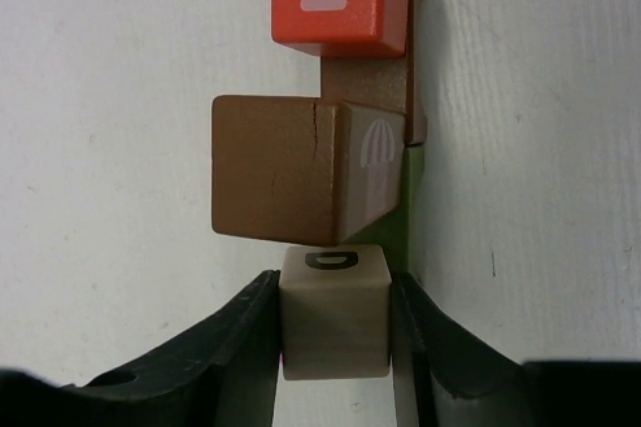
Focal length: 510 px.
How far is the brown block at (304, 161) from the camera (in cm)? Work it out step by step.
Physical span ≈ 3.0 cm
Edge pixels: (298, 242), (310, 97)
Apparent span = √((310 - 298)² + (242 - 97)²) = 145 px
Depth = focal length × physical span / apparent span = 510 × 3.0 / 145 = 10.6 cm
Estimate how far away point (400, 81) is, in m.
0.156
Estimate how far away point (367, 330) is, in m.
0.131
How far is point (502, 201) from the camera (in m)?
0.186
